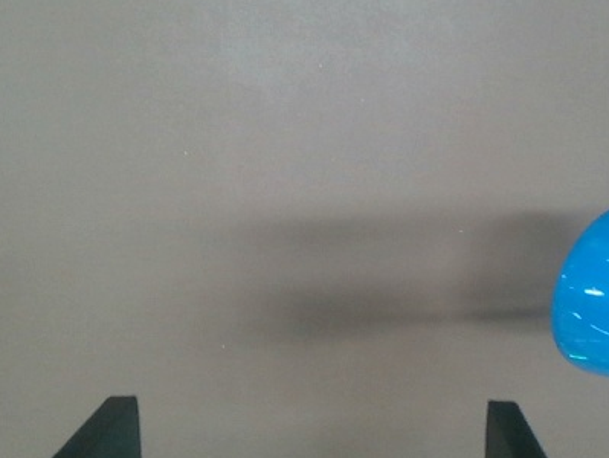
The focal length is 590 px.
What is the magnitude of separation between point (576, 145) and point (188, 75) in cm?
36.5

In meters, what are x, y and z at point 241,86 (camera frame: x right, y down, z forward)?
(-0.057, -0.131, 0.541)

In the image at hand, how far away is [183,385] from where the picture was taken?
23.83 inches

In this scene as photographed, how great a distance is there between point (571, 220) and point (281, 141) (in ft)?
0.936

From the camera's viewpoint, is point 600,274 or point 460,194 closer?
point 600,274

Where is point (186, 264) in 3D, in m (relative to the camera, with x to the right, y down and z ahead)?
(-0.111, 0.034, 0.579)

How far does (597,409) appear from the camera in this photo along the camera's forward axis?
58.0cm

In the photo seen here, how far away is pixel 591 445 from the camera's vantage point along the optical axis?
0.587m

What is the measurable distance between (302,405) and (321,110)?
291 mm

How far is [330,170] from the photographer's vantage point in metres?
0.550

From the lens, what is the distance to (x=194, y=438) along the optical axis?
0.616m

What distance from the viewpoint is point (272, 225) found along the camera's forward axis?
1.854ft

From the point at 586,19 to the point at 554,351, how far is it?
1.048 ft

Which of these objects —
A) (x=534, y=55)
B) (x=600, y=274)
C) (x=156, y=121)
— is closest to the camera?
(x=600, y=274)

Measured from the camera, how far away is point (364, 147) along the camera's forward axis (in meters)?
0.544

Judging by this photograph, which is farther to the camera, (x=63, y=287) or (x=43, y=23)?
(x=63, y=287)

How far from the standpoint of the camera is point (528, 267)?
55.6 cm

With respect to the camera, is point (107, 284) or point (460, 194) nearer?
point (460, 194)

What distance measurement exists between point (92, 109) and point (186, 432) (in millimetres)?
329

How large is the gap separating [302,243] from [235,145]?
0.111 meters

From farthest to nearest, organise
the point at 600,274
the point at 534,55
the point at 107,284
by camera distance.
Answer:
the point at 107,284
the point at 534,55
the point at 600,274

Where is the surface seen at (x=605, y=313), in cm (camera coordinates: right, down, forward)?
(17.3, 4.9, 32.7)

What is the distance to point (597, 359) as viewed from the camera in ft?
1.115
